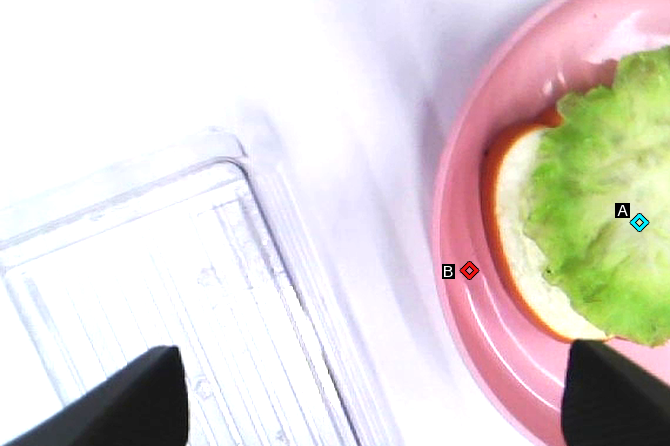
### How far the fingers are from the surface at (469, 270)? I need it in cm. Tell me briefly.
My estimate: 13.1 cm.

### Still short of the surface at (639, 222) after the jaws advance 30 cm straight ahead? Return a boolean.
False

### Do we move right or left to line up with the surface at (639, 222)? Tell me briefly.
From what I can see, right.

